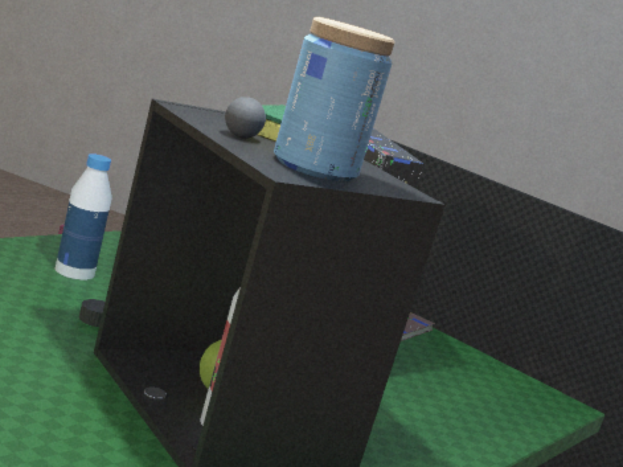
Along the camera's viewing axis, pixel (434, 163) is 176 cm out.
Comparing the ball at (245, 117) and the bottle at (85, 221), the smaller distance from the camera belongs to the ball.
Seen from the camera, pixel (344, 181) lies at a depth of 92 cm.
Pixel (373, 142) appears at a camera distance of 123 cm.
The depth of the jar at (333, 99) is 88 cm.
The bottle at (85, 221) and pixel (93, 278) sit about 9 cm from each other.
Comparing pixel (95, 211) and pixel (316, 221), the more distant object is pixel (95, 211).
